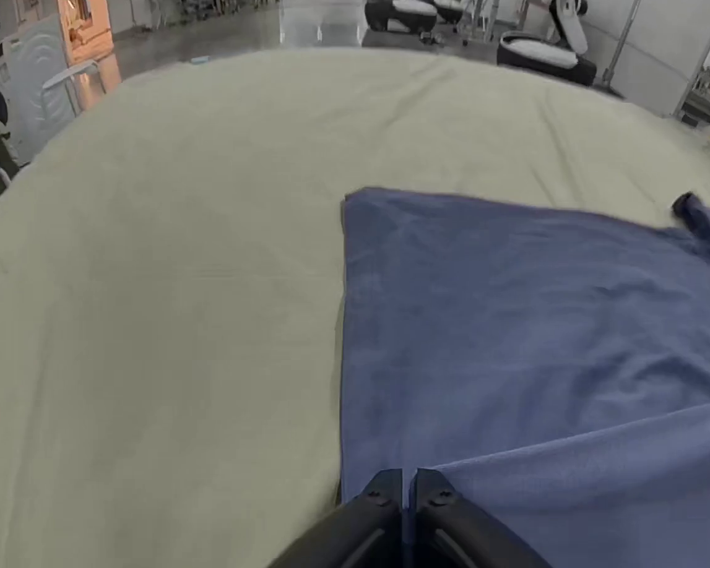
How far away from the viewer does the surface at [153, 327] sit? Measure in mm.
230 millimetres

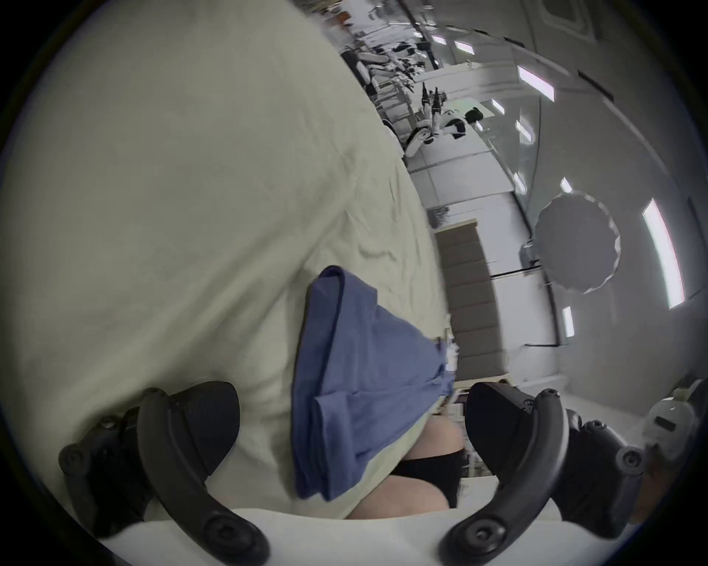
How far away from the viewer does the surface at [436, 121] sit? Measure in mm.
1823 millimetres

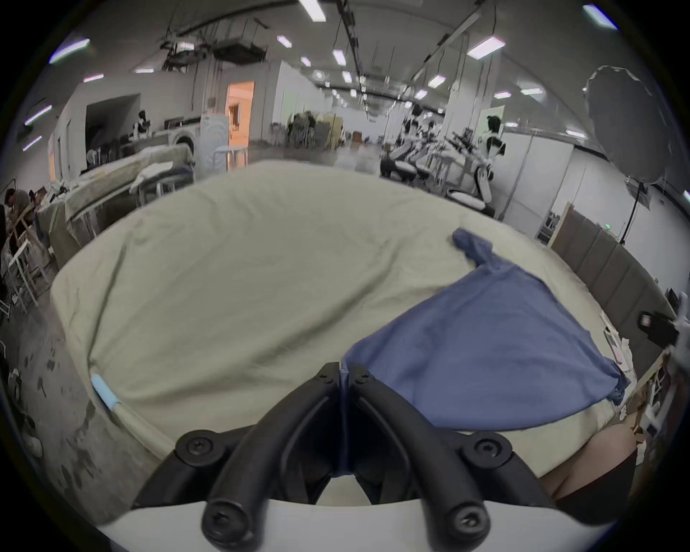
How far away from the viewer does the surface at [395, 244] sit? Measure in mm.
391 millimetres

